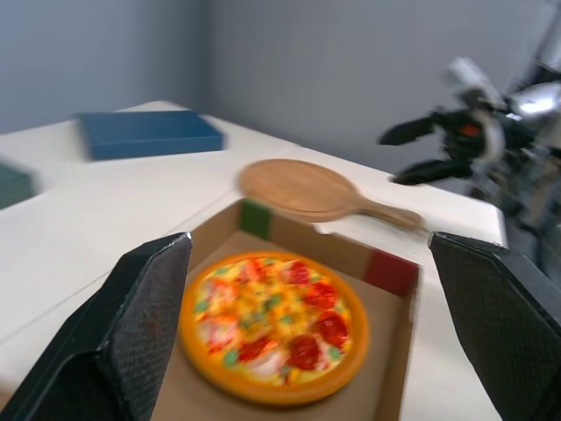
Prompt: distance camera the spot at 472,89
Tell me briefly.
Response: It's about 33.1 cm away.

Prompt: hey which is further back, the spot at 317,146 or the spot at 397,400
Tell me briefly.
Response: The more distant is the spot at 317,146.

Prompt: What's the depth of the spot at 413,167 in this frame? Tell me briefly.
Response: Roughly 40.6 cm from the viewpoint.

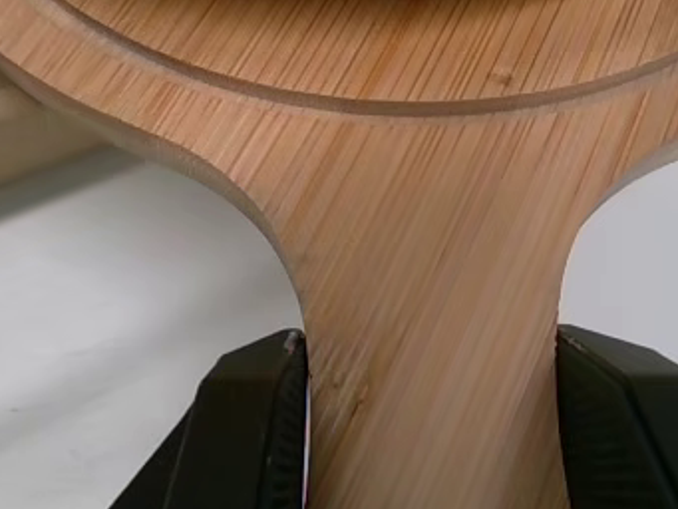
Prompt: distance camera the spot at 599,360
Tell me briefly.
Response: It's about 8.1 cm away.

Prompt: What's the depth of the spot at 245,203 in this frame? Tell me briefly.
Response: Roughly 10.8 cm from the viewpoint.

